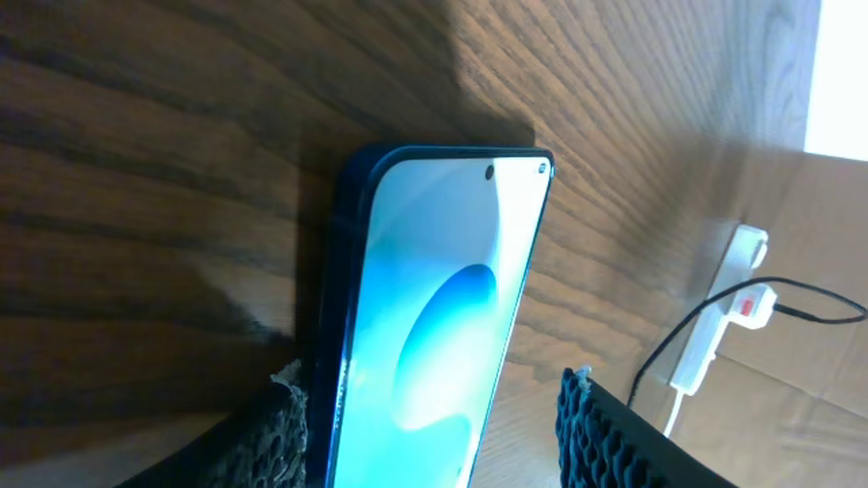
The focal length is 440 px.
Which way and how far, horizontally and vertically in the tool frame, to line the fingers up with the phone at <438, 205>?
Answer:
right 0.1 centimetres / up 3.8 centimetres
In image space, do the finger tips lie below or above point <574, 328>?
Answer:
below
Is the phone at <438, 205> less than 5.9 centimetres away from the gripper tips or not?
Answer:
yes
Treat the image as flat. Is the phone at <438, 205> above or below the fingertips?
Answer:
above
